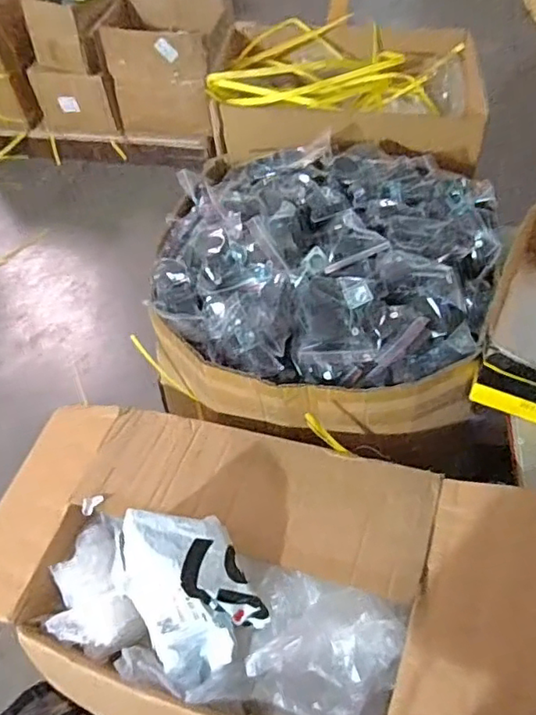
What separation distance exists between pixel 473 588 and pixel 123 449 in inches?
19.72

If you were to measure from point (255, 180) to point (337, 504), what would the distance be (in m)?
0.547

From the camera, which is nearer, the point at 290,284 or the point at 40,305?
the point at 290,284

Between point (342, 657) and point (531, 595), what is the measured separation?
227 millimetres

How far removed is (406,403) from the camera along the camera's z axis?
0.756 metres

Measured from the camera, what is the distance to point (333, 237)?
2.781 ft

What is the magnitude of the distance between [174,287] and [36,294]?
1.521 metres

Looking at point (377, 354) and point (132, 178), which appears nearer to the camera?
point (377, 354)

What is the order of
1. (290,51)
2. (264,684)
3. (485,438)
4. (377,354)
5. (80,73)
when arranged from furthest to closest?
(80,73)
(290,51)
(485,438)
(377,354)
(264,684)

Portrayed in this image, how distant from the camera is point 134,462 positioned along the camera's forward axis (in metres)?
0.820

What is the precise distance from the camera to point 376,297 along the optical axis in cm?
76.8

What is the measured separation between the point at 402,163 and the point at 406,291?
12.34 inches

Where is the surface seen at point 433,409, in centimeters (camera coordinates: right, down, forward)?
(22.9, 7.4, 77.4)

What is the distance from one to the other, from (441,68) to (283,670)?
118.2cm

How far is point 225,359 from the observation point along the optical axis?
793 millimetres

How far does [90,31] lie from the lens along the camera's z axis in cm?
240.3

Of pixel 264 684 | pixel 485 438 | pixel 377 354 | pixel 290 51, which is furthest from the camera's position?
pixel 290 51

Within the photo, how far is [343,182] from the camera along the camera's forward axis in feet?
3.122

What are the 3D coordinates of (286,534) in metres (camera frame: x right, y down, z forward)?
(0.025, 0.222, 0.704)

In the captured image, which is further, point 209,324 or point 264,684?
point 209,324

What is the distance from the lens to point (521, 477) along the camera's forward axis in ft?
2.295

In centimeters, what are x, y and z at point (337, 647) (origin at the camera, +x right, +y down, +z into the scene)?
(8.3, 34.2, 65.0)

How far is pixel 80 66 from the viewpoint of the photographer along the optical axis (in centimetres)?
250.0
